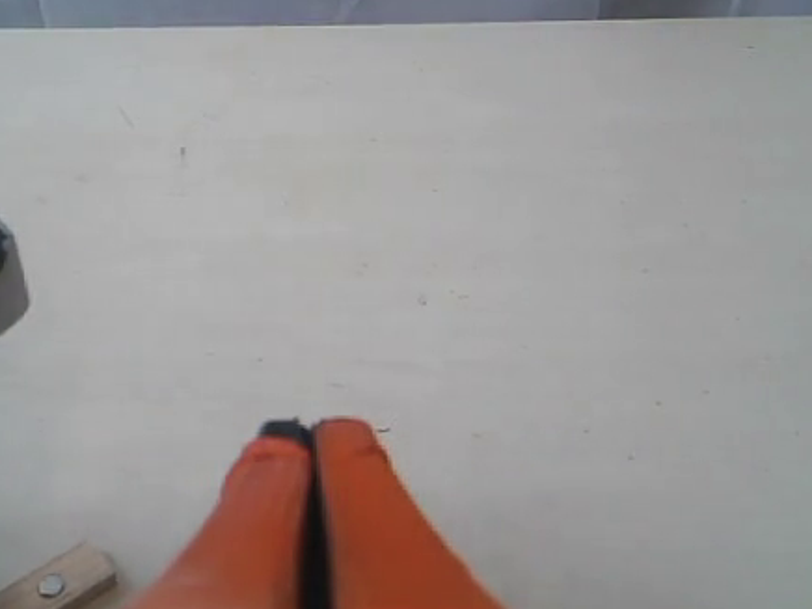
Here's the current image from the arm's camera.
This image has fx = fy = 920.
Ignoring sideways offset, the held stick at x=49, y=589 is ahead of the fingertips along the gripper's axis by 13.8 centimeters.
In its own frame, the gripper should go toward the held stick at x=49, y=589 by 8.4 centimeters left and 13.5 centimeters down.
